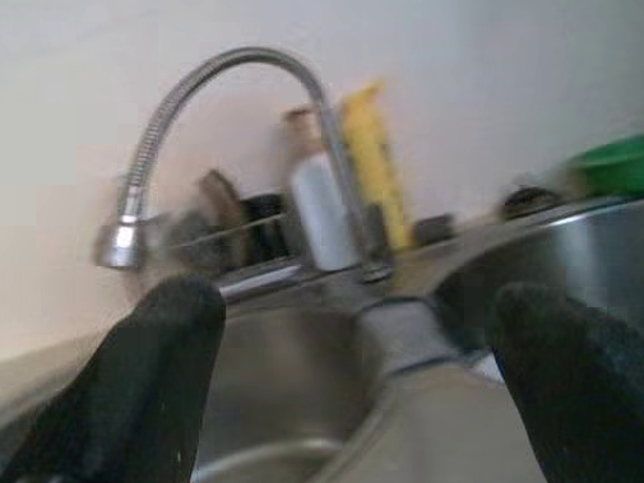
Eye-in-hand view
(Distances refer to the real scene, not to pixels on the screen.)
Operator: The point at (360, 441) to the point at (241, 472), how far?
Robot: 270 millimetres
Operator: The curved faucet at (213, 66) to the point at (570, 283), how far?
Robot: 412 millimetres
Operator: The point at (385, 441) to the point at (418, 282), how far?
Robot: 233 millimetres
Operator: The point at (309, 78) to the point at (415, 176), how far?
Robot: 199 millimetres
